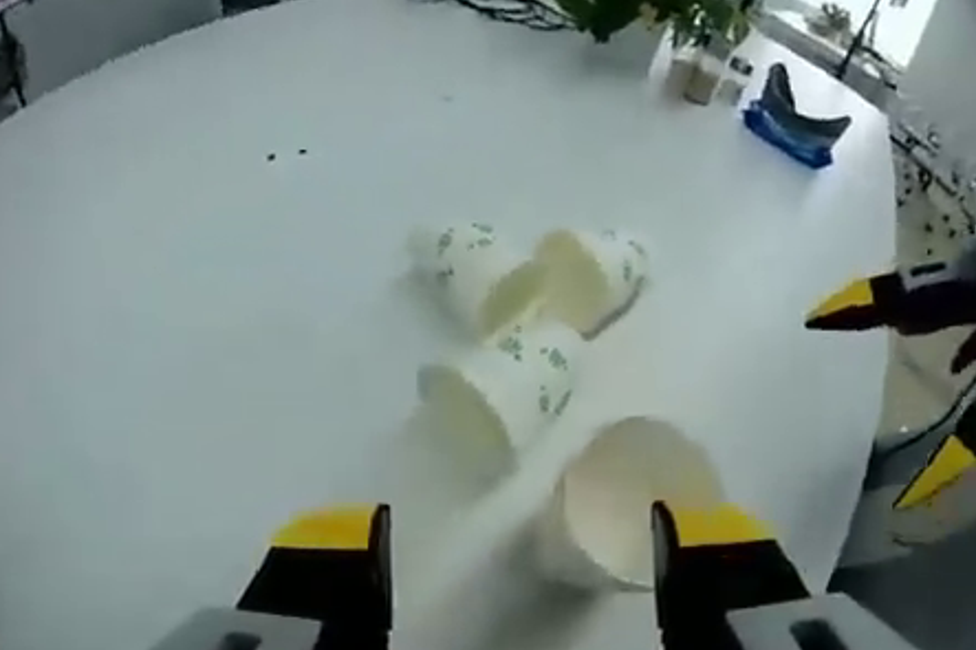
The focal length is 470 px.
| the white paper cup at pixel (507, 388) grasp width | 5 cm |
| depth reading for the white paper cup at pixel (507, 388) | 23 cm |
